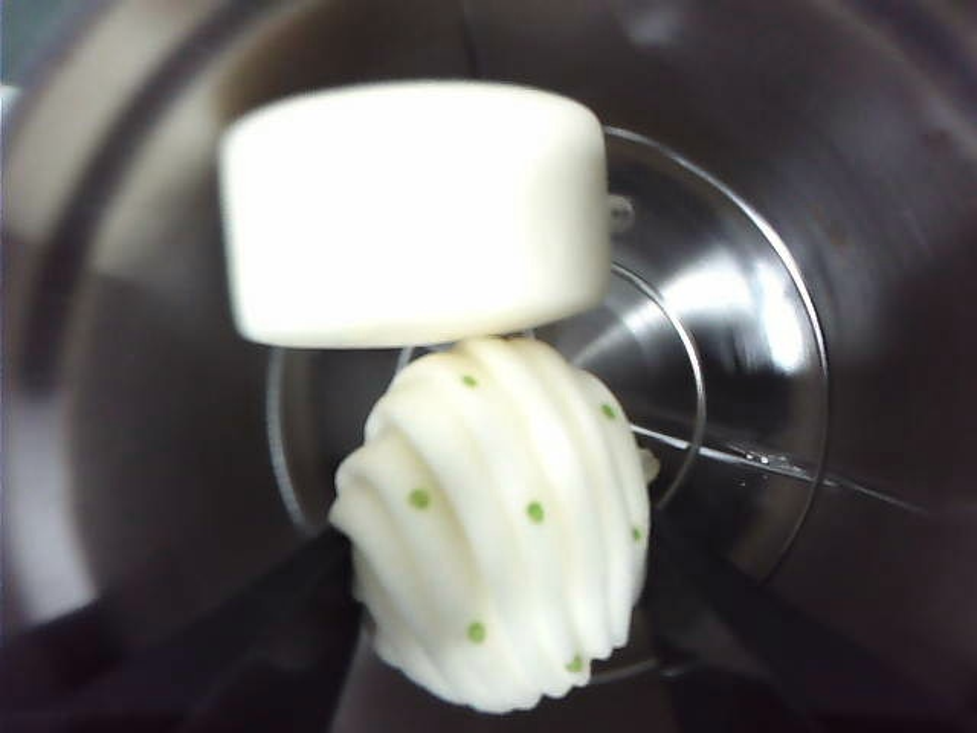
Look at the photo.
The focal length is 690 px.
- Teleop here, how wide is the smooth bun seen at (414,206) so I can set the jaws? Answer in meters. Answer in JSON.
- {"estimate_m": 0.036}
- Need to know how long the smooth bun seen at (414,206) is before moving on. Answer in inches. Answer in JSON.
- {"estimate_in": 2.4}
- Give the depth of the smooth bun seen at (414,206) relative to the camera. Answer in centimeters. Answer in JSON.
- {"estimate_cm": 9.3}
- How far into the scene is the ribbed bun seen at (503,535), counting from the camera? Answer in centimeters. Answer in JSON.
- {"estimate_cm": 9.3}
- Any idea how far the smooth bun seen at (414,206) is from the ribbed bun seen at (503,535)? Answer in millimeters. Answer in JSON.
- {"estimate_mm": 46}
